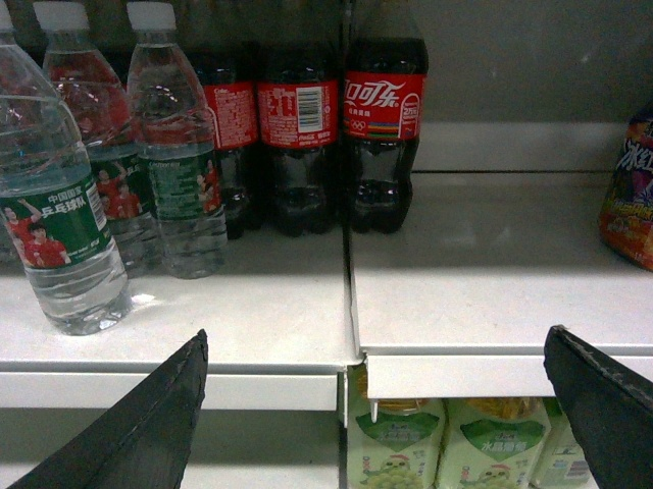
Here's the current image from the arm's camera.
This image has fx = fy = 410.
**Checking: how far is the spot at (372, 467) from my camera right now?**
About 421 mm

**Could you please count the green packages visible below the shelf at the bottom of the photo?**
Three green packages

**What distance separates the spot at (508, 428) from the colourful packet at pixel (633, 193)?**
About 250 mm

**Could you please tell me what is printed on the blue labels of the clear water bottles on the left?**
The labels on those clear bottles are green rather than blue, and they show people in red shirts.

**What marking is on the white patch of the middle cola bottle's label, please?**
A barcode of dark lines

**Give the depth of the colourful packet at pixel (633, 193) relative to the camera.**
About 374 mm

**Where along the depth axis is the spot at (282, 89), counting from the camera?**
About 367 mm

